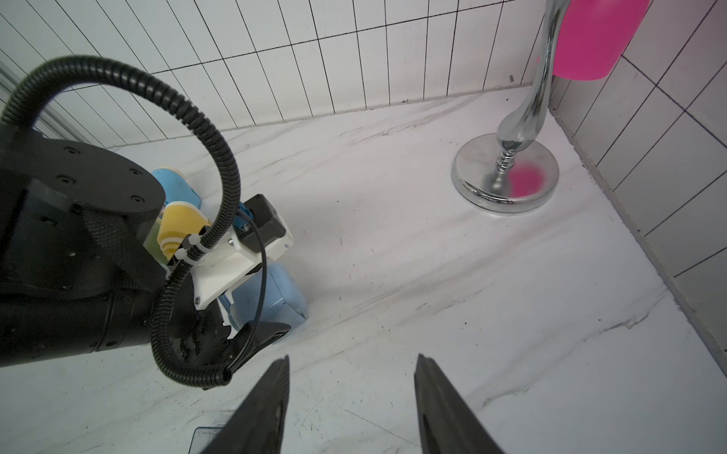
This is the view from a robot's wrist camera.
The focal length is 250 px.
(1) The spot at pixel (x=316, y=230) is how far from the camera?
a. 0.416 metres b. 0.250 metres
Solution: a
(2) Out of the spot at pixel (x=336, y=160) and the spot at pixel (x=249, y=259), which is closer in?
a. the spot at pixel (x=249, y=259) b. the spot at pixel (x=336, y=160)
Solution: a
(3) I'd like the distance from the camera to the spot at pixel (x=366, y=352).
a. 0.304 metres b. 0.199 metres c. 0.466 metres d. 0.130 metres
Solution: a
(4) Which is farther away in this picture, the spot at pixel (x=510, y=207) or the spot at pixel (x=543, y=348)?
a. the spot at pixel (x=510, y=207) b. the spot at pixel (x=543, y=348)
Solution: a
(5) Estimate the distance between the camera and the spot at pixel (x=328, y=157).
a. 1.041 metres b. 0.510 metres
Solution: b
